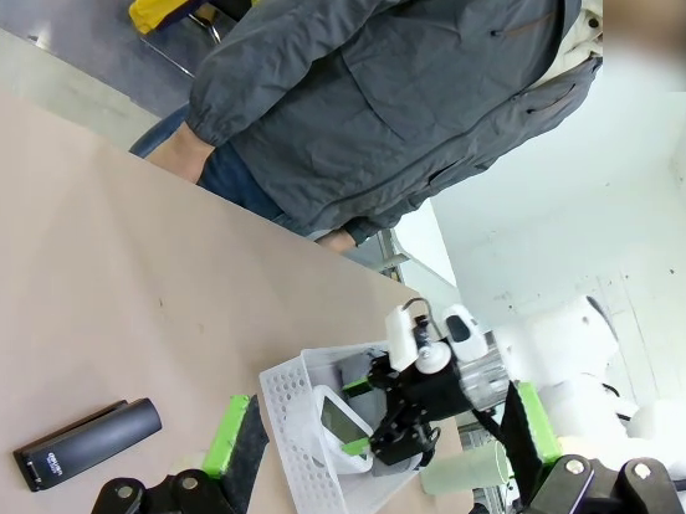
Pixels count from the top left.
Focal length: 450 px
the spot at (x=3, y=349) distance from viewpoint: 265 millimeters
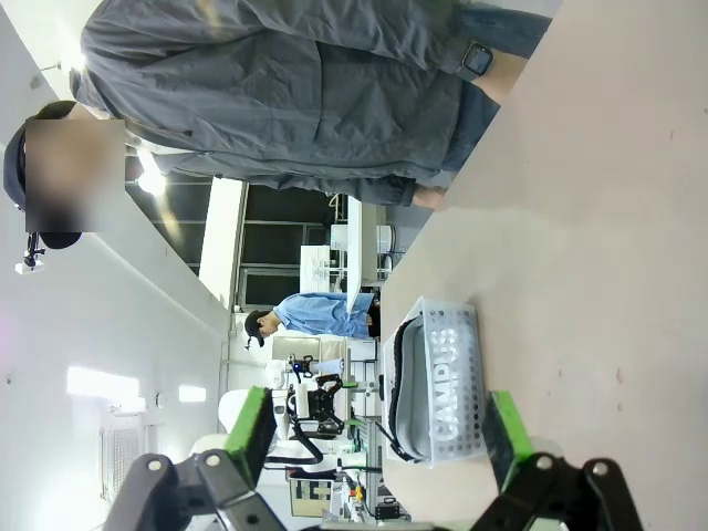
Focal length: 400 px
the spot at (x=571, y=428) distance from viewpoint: 279 millimeters
